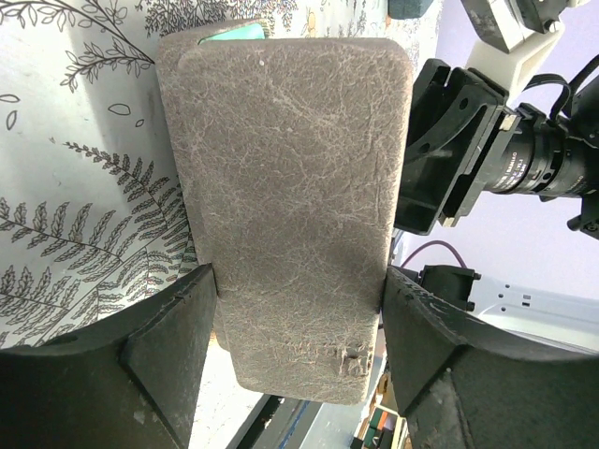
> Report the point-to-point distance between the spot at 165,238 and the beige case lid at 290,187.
Roughly 7.2 centimeters.
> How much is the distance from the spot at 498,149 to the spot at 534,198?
Roughly 59.0 centimeters.
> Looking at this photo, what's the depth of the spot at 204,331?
Roughly 13.0 centimeters.
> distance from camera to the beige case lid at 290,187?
Roughly 11.8 centimeters.
